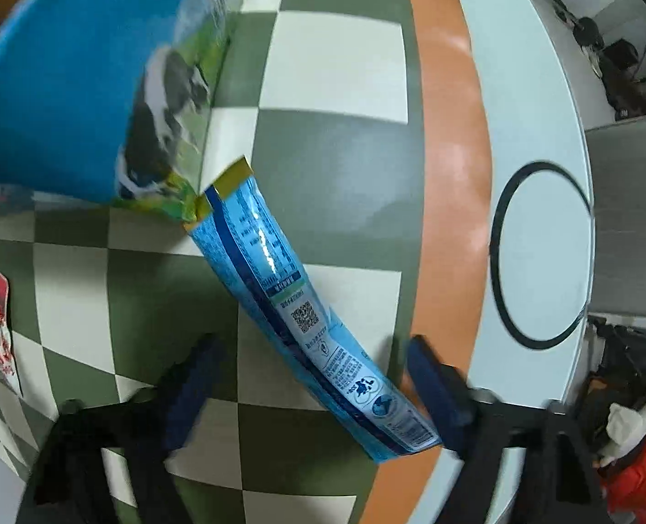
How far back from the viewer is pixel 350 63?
0.126 meters

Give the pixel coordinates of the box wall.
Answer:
(63, 90)

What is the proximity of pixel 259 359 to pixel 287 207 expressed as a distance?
7.5 centimetres

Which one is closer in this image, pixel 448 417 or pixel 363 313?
pixel 448 417

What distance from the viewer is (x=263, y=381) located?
0.133 meters

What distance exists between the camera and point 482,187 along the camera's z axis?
0.134 m

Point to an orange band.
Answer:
(452, 158)

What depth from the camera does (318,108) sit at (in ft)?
0.416

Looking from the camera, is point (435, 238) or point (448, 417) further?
point (435, 238)

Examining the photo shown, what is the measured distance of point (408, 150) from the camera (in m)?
0.130

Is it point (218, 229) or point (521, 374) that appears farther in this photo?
point (521, 374)

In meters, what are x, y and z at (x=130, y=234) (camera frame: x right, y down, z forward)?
(-0.101, -0.015, 0.123)

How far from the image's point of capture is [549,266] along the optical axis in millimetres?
144

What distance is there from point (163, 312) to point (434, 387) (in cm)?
12.9

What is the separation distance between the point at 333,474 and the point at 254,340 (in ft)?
0.343

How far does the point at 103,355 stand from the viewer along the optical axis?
12.7 cm

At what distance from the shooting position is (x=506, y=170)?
137mm

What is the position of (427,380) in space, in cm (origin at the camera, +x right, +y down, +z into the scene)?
(3.7, 4.2, 8.9)

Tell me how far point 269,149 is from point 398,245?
78mm
